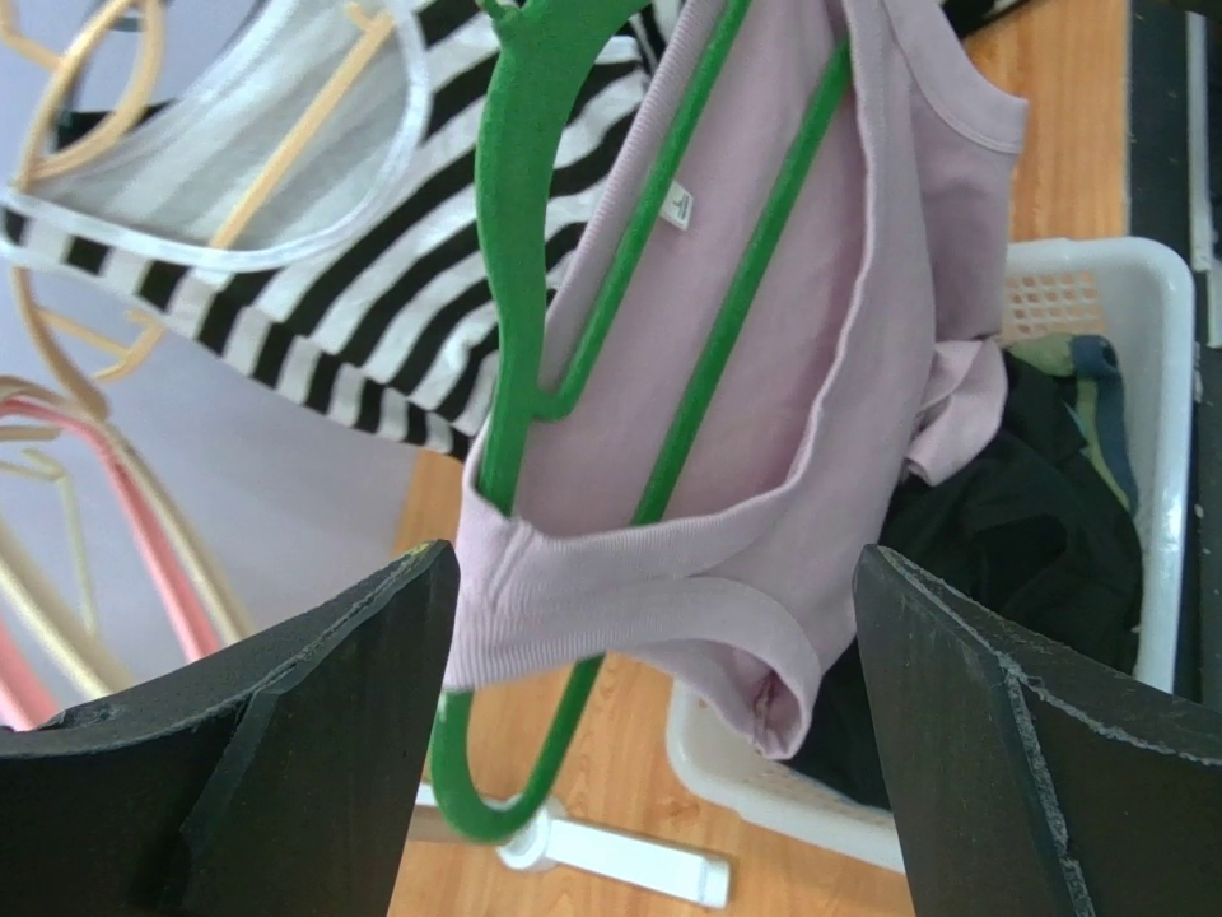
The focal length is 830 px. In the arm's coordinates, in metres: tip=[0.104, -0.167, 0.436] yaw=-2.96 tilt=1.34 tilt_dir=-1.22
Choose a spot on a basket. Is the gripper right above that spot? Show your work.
Basket: at (1153, 382)
Where the gripper would land: (1090, 752)
Gap right in the image ≈ 0.077 m
Gap up in the image ≈ 0.181 m
Image right, in the arm's axes = (cos(yaw), sin(yaw)) = (cos(-2.96), sin(-2.96)) = (-0.984, -0.181)
Image up, in the arm's axes = (-sin(yaw), cos(yaw)) = (0.181, -0.984)
Move = gap right × image right + gap up × image up = 0.077 × (-0.984, -0.181) + 0.181 × (0.181, -0.984) = (-0.043, -0.192) m
New position = tip + move = (0.104, -0.167) + (-0.043, -0.192) = (0.061, -0.359) m
Length of the move = √((-0.043)² + (-0.192)²) = 0.197 m
Lined up (within 0.02 m)? 0.197 ≥ 0.02, so no
